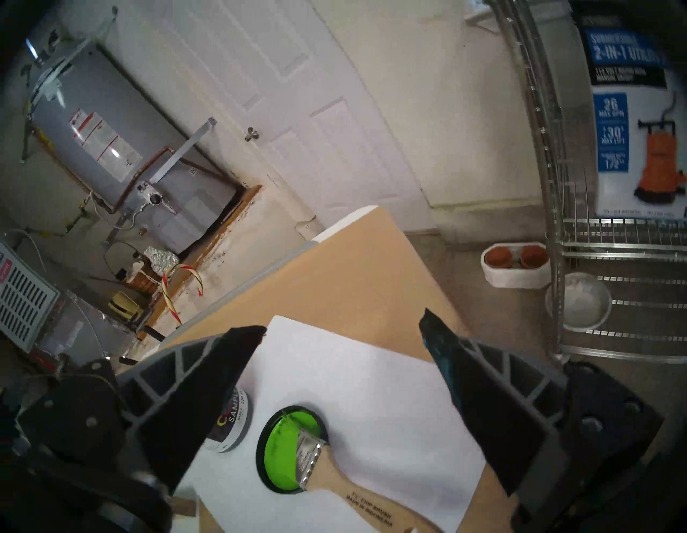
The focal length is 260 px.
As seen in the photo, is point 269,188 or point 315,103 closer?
point 315,103

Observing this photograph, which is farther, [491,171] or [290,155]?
[290,155]

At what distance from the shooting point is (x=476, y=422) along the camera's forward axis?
73mm

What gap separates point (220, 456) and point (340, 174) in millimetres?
1273

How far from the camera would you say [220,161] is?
1694 mm

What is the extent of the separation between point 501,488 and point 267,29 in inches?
49.71

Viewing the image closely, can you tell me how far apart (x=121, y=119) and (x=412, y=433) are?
1.834 meters

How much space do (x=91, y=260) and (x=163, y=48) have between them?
1.422 m

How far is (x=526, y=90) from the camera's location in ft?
0.776

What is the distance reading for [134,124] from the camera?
1244mm

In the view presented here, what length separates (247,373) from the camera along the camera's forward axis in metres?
0.302

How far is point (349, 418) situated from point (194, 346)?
0.163 meters

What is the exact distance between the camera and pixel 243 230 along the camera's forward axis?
1597mm

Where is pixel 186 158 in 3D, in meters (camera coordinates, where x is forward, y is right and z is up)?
(1.515, -0.957, 0.633)

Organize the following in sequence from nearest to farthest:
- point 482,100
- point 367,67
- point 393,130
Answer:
point 482,100, point 367,67, point 393,130

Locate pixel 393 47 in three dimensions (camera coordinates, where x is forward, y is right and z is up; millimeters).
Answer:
(692, 156, 627)

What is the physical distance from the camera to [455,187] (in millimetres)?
1019

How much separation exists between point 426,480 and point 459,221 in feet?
3.595

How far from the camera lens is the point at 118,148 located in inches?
46.98

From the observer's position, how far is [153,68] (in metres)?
1.169

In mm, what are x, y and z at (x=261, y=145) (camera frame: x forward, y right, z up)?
(1422, -440, 646)

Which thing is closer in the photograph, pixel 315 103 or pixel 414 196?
pixel 315 103

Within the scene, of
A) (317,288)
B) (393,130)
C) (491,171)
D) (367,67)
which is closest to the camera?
(317,288)
